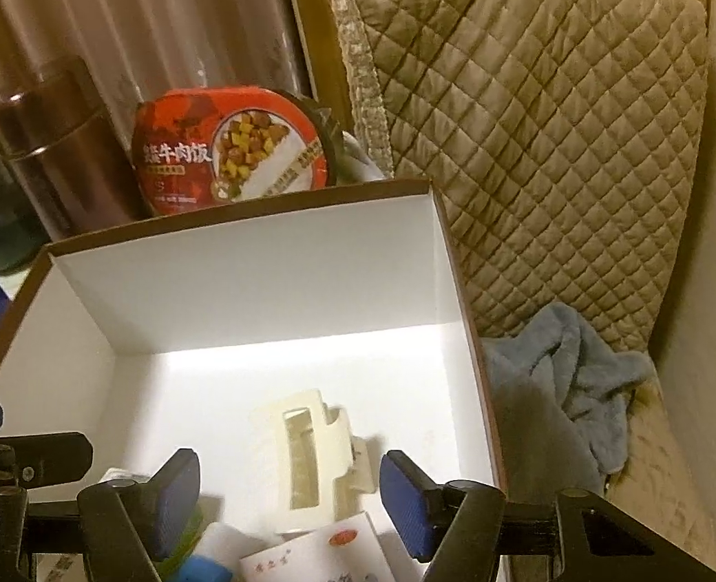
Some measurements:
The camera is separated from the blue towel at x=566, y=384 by 0.516 metres.
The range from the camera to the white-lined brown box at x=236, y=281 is 0.316 metres.
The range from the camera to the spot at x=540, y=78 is 0.456 metres.
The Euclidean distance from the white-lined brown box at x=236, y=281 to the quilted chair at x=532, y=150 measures 0.350 metres.
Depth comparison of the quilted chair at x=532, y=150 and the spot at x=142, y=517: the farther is the quilted chair at x=532, y=150.
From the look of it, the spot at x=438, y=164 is 0.497 metres from the camera.
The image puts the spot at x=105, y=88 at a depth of 1.221 metres.
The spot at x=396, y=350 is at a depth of 0.340 metres.
